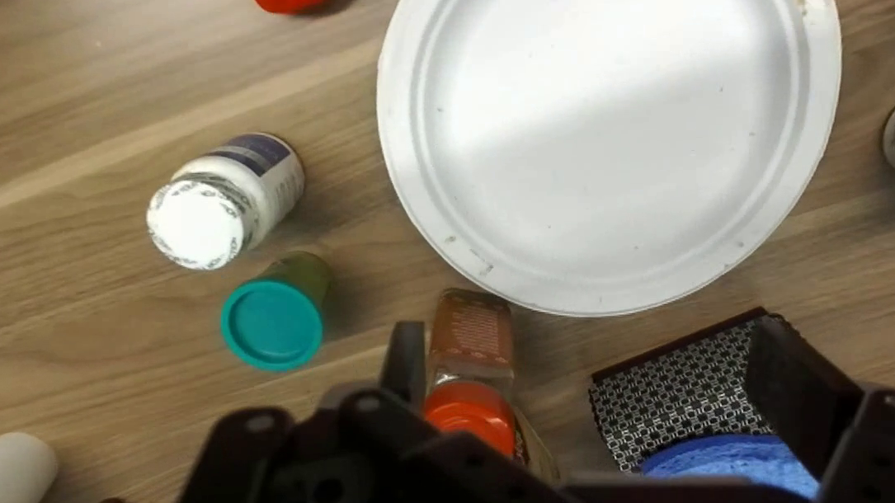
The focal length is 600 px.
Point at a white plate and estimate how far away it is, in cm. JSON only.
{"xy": [603, 279], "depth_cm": 33.3}
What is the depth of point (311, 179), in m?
0.326
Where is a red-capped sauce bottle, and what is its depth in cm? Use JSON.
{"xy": [472, 339], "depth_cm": 29.8}
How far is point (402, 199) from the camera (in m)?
0.309
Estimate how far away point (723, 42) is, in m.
0.291
